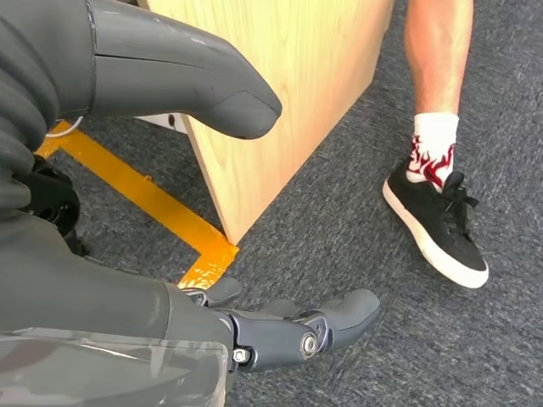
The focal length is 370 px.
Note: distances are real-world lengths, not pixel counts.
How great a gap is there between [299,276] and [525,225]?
0.50 metres

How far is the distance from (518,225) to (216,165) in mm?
659

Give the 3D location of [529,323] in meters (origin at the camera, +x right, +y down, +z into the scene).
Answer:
(0.486, 0.227, 0.668)

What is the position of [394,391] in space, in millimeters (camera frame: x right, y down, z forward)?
(214, 327, 622)

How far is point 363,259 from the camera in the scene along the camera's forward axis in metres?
0.74

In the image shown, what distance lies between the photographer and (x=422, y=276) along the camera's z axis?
0.72 metres

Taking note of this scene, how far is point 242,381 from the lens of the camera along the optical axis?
63.0 cm

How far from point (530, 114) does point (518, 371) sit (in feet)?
2.08

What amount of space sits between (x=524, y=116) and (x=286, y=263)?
0.72 meters

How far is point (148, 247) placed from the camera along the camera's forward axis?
2.531ft

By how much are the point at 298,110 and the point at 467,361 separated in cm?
54.6

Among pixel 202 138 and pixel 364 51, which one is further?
pixel 364 51

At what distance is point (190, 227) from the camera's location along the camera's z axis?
0.79 meters

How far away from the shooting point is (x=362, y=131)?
2.923 feet

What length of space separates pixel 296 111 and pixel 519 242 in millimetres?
541

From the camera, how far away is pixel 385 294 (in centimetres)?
70.3

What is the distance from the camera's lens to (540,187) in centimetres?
80.4

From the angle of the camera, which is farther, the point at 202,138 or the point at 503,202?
the point at 503,202

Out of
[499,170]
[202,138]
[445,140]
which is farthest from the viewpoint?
[499,170]

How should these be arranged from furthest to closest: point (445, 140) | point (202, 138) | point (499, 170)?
point (499, 170)
point (445, 140)
point (202, 138)

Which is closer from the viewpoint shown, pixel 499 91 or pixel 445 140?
pixel 445 140

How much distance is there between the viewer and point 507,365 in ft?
2.08

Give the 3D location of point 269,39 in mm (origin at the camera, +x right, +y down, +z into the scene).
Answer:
(-2, -213, 474)
